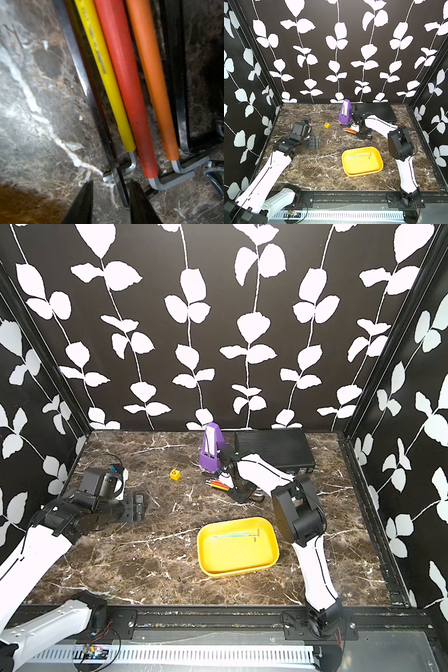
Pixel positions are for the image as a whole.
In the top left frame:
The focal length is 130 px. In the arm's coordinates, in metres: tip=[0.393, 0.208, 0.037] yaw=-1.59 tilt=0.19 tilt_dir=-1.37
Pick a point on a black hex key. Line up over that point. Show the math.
Black hex key: pixel (174, 58)
Where the gripper would land: (105, 162)
Offset right in the image ≈ 0.043 m
Offset up in the image ≈ 0.083 m
Image right, in the arm's axes = (cos(yaw), sin(yaw)) = (cos(-1.59), sin(-1.59)) = (-0.019, -1.000)
Image up, in the arm's axes = (-sin(yaw), cos(yaw)) = (1.000, -0.019)
Move = offset right × image right + offset up × image up = 0.043 × (-0.019, -1.000) + 0.083 × (1.000, -0.019) = (0.082, -0.045) m
Target = tip + move = (0.393, 0.208) + (0.082, -0.045) = (0.475, 0.163) m
Distance to move = √(0.082² + (-0.045)²) = 0.094 m
Lined up to begin with (within 0.02 m)? 0.094 ≥ 0.02, so no
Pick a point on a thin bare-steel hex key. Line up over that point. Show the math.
Thin bare-steel hex key: pixel (87, 91)
Where the gripper would land: (105, 162)
Offset right in the image ≈ -0.012 m
Offset up in the image ≈ 0.066 m
Image right, in the arm's axes = (cos(yaw), sin(yaw)) = (cos(-1.59), sin(-1.59)) = (-0.019, -1.000)
Image up, in the arm's axes = (-sin(yaw), cos(yaw)) = (1.000, -0.019)
Move = offset right × image right + offset up × image up = -0.012 × (-0.019, -1.000) + 0.066 × (1.000, -0.019) = (0.066, 0.011) m
Target = tip + move = (0.393, 0.208) + (0.066, 0.011) = (0.459, 0.219) m
Distance to move = √(0.066² + 0.011²) = 0.067 m
Lined up to begin with (within 0.02 m)? 0.067 ≥ 0.02, so no
